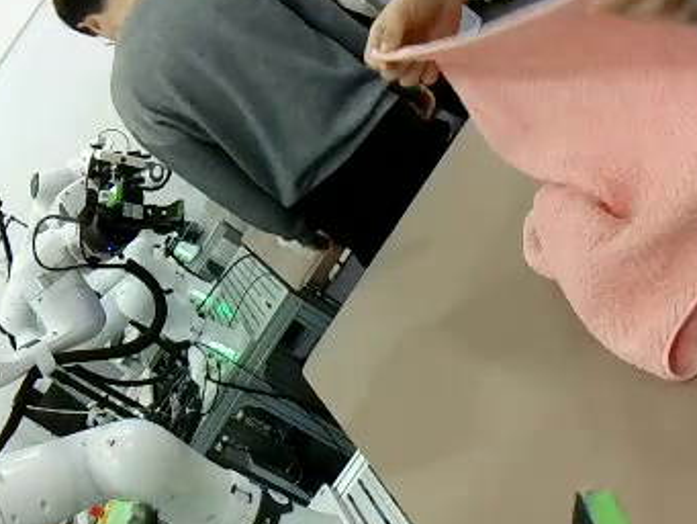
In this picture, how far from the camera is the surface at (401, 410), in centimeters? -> 86.3 cm
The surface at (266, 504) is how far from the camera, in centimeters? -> 101.0 cm
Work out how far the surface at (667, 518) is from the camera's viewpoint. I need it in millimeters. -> 463 mm
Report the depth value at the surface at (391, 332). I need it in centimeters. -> 100.6 cm
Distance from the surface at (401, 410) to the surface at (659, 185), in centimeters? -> 41.8 cm
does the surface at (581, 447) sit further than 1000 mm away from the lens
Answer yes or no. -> no
